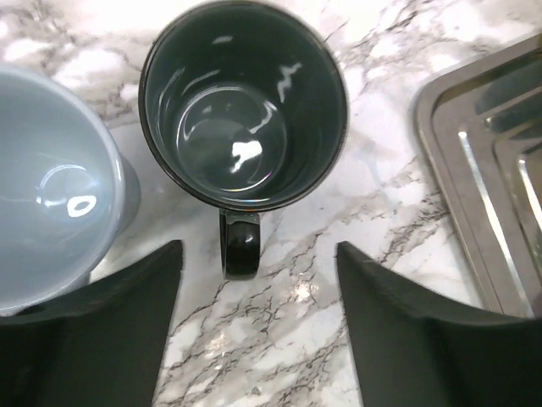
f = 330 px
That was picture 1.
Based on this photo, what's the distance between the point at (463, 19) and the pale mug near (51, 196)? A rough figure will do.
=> I'd say 328 millimetres.
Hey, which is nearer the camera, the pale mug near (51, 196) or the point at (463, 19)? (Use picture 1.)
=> That's the pale mug near (51, 196).
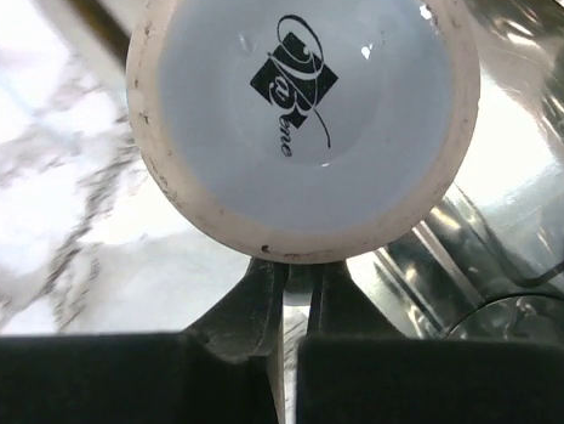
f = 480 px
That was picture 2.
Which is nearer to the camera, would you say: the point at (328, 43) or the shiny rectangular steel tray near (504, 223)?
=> Looks like the point at (328, 43).
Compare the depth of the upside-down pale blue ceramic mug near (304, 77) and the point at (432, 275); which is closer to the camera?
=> The upside-down pale blue ceramic mug near (304, 77) is closer to the camera.
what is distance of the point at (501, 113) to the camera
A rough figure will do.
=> 195 millimetres, roughly.
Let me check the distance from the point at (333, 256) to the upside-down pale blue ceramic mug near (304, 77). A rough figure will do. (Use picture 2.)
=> Just about 45 millimetres.
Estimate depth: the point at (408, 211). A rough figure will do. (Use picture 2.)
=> I'd say 114 millimetres.
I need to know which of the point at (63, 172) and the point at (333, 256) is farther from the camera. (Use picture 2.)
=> Looks like the point at (63, 172).
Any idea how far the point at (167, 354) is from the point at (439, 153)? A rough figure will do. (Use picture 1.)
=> Best guess: 244 millimetres.
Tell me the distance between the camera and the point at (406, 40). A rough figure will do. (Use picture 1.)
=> It's 254 millimetres away.
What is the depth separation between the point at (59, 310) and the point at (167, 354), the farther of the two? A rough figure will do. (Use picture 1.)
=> Roughly 142 millimetres farther from the camera.
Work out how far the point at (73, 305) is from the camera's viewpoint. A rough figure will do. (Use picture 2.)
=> Looks like 253 millimetres.
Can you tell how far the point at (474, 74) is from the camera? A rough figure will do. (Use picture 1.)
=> Roughly 256 millimetres.
